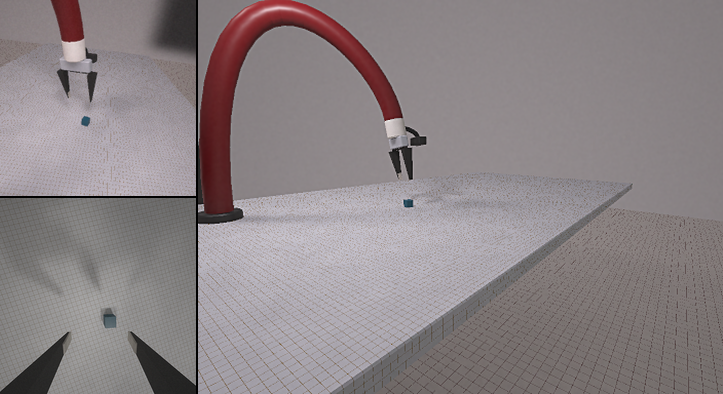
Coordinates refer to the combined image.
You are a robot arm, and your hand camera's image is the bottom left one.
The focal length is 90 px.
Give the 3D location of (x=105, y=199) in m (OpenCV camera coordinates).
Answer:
(0.015, -0.195, 0.175)

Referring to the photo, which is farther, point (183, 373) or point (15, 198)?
point (183, 373)

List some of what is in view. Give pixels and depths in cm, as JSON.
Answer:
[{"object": "block", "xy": [109, 321], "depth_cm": 16.4}]

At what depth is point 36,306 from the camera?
170 mm

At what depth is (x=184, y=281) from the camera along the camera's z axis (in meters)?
0.199

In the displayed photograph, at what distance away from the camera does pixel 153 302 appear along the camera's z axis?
0.194m

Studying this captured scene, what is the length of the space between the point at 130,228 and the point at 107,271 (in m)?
0.103

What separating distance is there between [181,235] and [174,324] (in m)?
0.200

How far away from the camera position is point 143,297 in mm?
191

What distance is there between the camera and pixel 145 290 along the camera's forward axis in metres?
0.191

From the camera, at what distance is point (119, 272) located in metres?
0.184

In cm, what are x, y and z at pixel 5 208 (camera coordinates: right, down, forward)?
(-16.9, -16.0, 15.9)

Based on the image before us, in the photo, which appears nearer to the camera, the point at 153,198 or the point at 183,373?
the point at 153,198

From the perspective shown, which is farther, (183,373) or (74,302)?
(183,373)

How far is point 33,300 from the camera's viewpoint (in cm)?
16.9

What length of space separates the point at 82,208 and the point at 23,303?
220mm

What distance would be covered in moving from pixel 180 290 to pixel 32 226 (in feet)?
1.101

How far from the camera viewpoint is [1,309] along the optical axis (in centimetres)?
16.5
